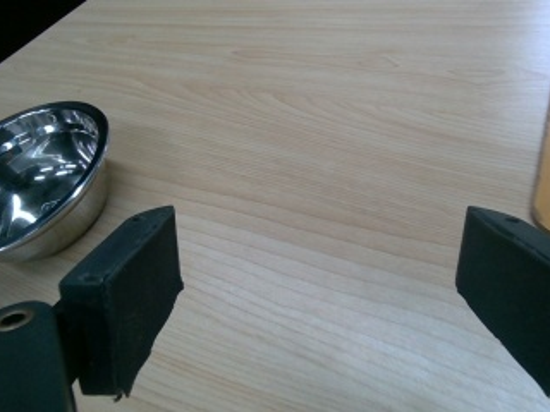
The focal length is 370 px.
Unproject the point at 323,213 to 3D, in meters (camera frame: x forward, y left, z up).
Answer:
(0.217, -0.029, -0.005)

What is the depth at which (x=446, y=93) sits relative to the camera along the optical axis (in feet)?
0.84

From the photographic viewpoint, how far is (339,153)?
243mm

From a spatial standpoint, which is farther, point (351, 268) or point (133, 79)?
point (133, 79)

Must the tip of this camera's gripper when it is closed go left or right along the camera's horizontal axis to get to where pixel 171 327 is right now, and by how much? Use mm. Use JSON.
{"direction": "left", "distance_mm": 66}

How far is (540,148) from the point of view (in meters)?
0.21

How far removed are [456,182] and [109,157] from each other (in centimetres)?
25.1

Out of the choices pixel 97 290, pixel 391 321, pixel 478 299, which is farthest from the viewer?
pixel 391 321

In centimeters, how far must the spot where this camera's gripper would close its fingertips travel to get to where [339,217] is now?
10.4

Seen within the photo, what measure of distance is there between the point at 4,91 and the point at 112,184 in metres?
0.26

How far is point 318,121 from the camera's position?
0.27m

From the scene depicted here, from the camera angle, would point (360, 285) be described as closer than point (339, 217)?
Yes

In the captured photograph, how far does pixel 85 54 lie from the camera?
43.1 cm

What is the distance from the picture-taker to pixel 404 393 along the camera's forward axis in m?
0.15

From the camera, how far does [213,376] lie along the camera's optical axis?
0.574ft

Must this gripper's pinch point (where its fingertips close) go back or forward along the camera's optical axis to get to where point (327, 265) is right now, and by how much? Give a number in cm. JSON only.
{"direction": "forward", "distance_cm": 8.5}

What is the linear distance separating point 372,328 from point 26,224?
24.2cm

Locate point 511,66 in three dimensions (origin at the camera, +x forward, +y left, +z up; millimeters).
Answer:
(257, -167, 99)

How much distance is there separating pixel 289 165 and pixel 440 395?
0.15m

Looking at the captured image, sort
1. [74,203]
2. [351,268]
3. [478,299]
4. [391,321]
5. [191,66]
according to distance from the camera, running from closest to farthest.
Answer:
[478,299] → [391,321] → [351,268] → [74,203] → [191,66]

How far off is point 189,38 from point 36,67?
7.59 inches

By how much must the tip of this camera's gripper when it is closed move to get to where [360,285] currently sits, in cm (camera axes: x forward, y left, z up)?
(7.4, -3.1, -3.4)

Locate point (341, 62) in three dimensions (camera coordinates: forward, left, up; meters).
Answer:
(0.305, -0.055, 0.118)

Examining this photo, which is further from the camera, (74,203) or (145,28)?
(145,28)

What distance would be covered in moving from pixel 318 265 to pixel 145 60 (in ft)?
1.00

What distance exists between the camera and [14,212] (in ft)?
0.88

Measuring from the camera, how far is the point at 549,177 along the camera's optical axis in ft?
0.64
